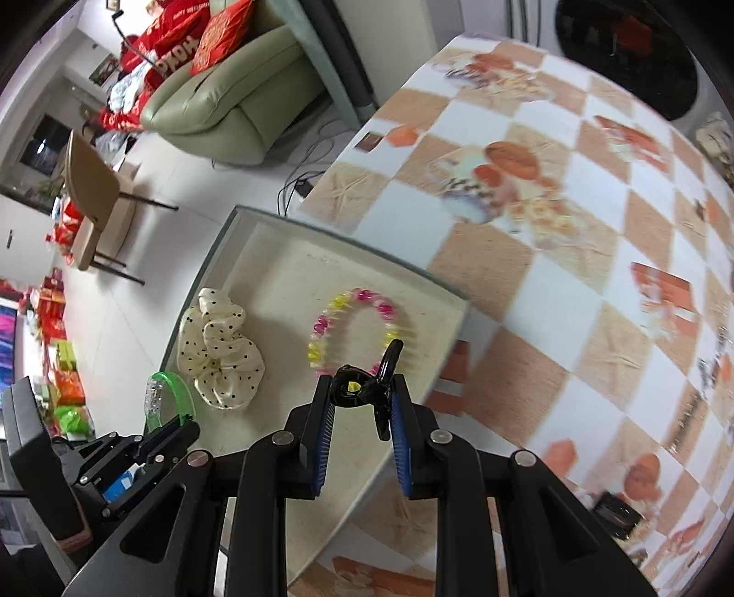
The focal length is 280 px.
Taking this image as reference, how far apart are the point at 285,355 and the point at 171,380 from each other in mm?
103

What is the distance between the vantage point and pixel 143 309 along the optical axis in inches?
46.00

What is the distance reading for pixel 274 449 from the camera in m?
0.07

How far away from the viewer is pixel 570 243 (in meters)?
0.17

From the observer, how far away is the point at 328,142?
970 mm

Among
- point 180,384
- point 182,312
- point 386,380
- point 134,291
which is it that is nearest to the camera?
point 386,380

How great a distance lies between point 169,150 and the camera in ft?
4.87

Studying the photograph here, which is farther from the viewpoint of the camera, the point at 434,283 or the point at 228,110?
the point at 228,110

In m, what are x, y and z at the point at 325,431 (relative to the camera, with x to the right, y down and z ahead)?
(-0.011, 0.038, 0.085)

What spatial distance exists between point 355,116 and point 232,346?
98.7 centimetres

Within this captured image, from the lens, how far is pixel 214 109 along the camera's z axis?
1.789 feet

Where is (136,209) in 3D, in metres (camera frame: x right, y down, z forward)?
(-1.600, -0.738, 1.443)

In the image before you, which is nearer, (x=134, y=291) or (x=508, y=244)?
(x=508, y=244)

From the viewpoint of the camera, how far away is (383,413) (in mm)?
119

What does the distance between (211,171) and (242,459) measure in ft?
5.09

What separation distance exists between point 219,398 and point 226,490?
15.6cm

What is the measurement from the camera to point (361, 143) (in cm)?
23.9

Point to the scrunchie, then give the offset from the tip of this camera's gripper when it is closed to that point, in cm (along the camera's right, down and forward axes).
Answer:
(221,350), offset (-10.6, -0.8, 6.6)
